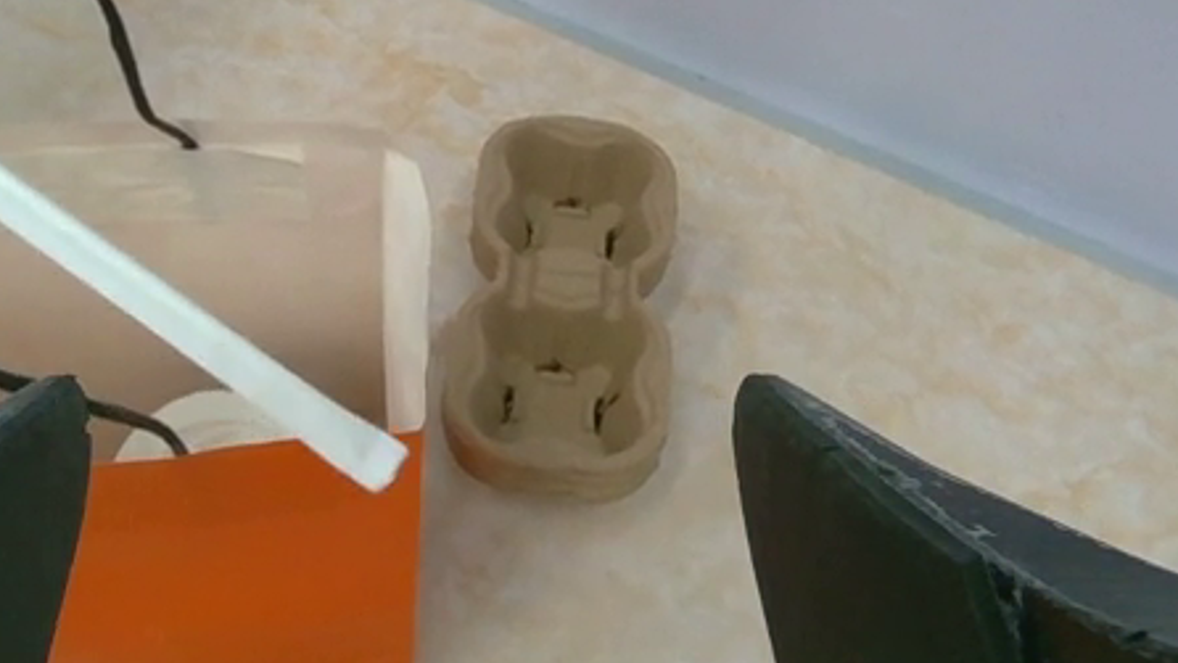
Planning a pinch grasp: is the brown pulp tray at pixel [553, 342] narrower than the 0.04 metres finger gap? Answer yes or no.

no

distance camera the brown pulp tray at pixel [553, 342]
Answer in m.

0.579 metres

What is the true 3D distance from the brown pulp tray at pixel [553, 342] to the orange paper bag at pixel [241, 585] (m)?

0.244 metres

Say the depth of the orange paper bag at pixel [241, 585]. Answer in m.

0.376 metres

